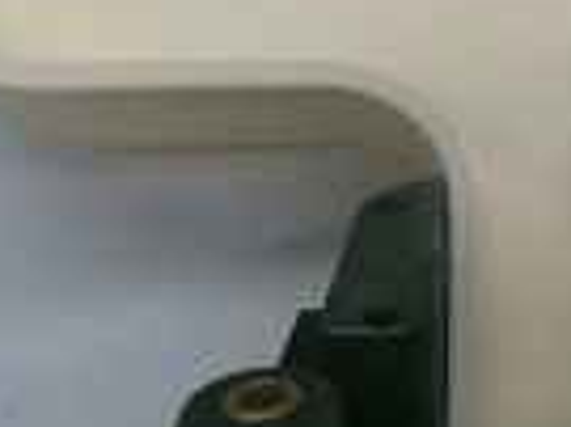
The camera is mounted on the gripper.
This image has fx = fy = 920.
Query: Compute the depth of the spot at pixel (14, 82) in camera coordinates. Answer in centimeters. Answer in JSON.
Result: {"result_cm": 10.3}
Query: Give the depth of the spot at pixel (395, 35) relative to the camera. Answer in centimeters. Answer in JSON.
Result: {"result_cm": 11.9}
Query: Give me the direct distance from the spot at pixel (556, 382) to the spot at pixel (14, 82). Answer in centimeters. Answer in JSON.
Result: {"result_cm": 6.3}
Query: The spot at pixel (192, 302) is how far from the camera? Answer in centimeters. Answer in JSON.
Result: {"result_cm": 12.5}
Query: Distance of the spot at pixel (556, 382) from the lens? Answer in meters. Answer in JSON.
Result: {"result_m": 0.096}
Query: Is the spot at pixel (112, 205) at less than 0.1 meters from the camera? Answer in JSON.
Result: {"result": false}
